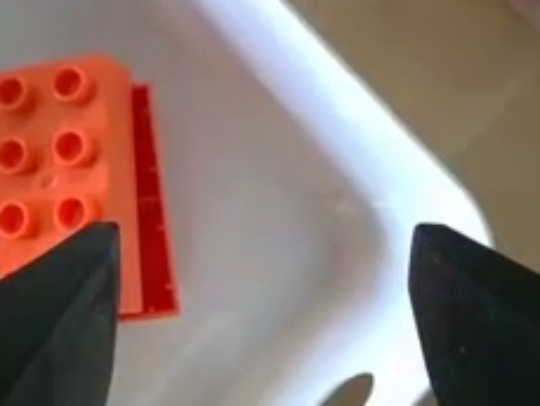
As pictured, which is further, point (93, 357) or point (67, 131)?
point (67, 131)

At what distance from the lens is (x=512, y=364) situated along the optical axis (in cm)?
8.4

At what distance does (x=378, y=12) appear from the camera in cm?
24.6

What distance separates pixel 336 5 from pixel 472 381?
172mm

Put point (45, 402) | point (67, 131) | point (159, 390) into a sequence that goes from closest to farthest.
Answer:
point (45, 402) < point (67, 131) < point (159, 390)

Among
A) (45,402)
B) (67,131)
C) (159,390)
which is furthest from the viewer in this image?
(159,390)

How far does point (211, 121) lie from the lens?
0.766 ft

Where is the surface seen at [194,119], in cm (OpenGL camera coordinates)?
(-2.4, 2.6, -23.3)

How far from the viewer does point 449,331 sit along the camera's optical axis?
0.097 meters

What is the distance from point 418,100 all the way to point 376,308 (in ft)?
0.220

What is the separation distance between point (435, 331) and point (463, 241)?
0.012m

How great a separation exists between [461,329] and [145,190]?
0.404 ft

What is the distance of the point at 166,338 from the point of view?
0.233 m

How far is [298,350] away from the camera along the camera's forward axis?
0.789 ft

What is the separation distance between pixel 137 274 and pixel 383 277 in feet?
0.275

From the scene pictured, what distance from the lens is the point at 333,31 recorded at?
0.798 ft

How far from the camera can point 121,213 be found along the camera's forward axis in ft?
0.618

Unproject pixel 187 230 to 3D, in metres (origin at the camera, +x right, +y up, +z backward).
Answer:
(-0.026, -0.008, -0.233)

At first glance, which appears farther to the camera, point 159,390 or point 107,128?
point 159,390

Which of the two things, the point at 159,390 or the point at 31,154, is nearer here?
the point at 31,154

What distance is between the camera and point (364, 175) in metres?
0.224

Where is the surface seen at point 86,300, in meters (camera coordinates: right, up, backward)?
(-0.020, -0.010, -0.081)
